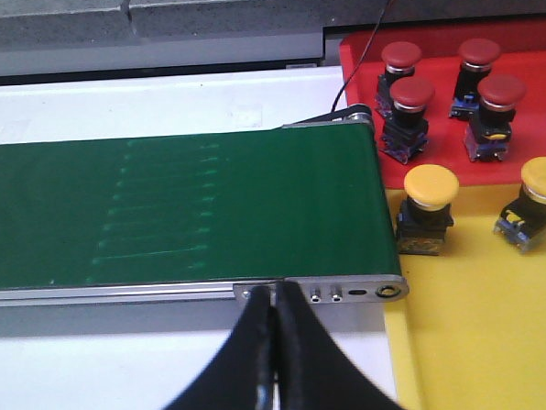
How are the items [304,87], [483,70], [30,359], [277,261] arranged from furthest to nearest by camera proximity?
1. [304,87]
2. [483,70]
3. [30,359]
4. [277,261]

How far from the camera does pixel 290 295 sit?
10.4cm

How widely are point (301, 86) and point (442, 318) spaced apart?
317mm

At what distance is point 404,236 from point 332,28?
0.291 m

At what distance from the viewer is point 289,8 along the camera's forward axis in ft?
1.625

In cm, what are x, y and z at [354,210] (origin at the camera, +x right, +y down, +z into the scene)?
(5.9, 0.4, 32.6)

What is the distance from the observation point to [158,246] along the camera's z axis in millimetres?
321

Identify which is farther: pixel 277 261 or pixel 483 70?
pixel 483 70

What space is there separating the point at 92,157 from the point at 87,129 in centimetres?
15.8

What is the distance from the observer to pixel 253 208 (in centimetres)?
33.5

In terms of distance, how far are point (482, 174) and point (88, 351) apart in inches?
14.59

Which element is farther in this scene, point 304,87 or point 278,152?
point 304,87

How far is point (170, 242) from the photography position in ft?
1.058

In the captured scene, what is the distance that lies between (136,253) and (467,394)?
9.56 inches

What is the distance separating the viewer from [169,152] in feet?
1.251

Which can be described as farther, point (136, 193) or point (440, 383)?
point (136, 193)

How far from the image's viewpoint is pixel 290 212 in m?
0.330

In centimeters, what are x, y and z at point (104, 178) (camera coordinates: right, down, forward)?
(-13.7, -2.2, 36.8)

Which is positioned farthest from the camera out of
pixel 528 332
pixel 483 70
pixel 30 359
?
pixel 483 70

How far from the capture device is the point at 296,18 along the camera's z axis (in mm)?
504

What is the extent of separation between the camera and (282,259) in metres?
0.305

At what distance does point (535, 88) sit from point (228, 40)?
351 mm

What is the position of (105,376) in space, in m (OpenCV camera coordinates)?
(-0.123, 0.126, 0.337)
